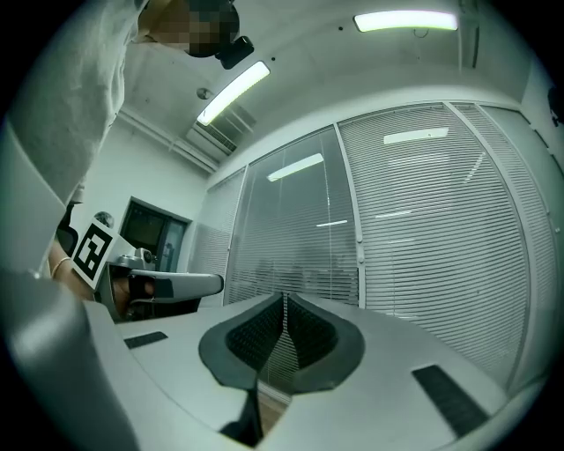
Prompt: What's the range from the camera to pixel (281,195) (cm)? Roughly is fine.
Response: 112 centimetres, roughly.

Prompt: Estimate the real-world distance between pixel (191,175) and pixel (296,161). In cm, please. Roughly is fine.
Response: Looks like 227 centimetres.

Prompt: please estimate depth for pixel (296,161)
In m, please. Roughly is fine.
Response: 1.16 metres.

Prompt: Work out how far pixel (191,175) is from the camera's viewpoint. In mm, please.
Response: It's 2246 millimetres away.

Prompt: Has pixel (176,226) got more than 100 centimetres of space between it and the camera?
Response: Yes

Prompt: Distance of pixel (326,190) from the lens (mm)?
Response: About 900 millimetres.

